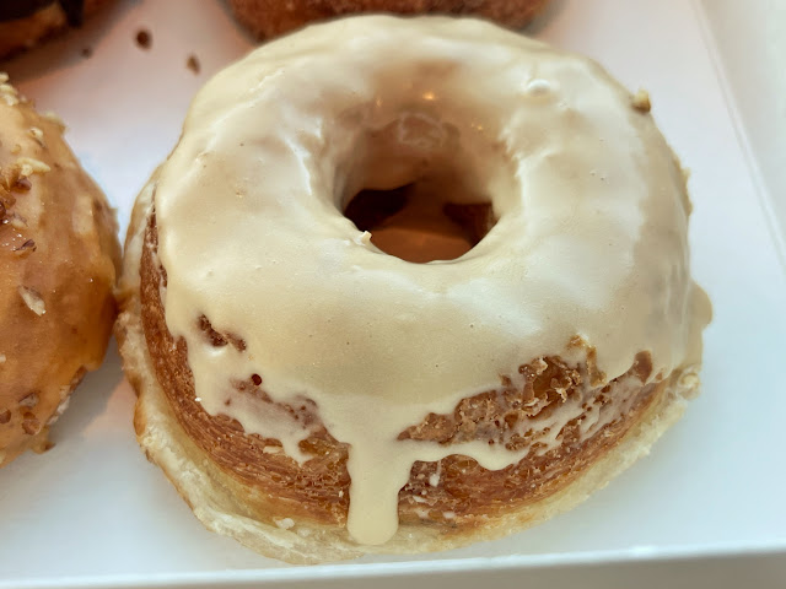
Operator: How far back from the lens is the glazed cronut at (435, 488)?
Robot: 6.9 inches
